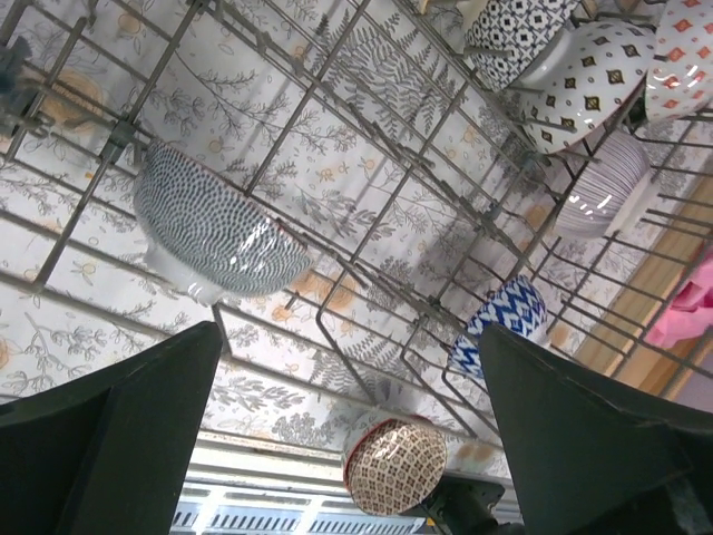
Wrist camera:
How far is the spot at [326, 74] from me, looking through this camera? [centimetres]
35.1
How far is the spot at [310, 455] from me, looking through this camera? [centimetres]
50.4
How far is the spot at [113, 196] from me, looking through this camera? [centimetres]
32.2
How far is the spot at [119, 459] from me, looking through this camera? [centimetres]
8.7
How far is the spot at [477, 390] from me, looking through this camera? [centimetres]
56.6
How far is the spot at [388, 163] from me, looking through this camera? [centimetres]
40.4
